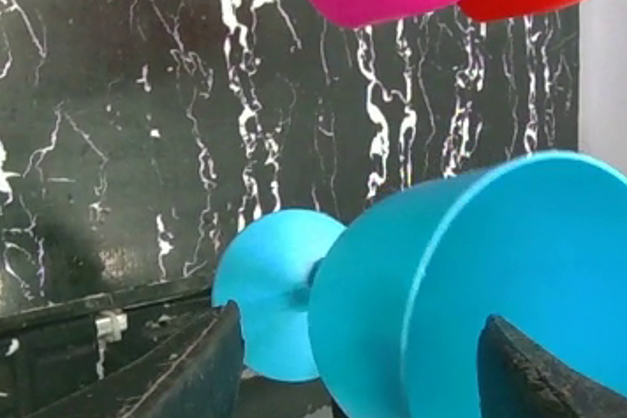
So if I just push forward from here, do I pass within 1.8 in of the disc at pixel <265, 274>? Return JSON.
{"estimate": false}
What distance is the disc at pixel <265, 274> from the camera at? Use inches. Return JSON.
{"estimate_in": 11.3}
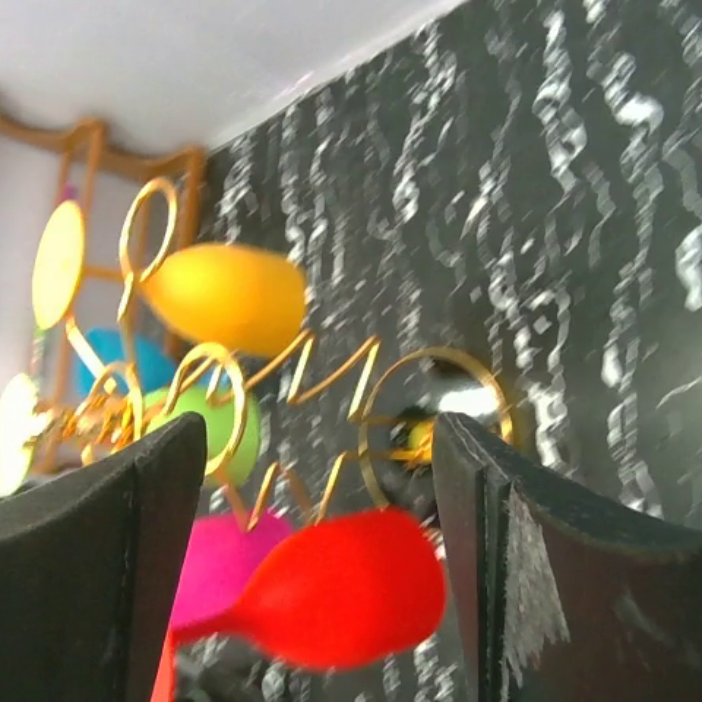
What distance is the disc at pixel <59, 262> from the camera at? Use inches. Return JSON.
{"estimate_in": 13.6}
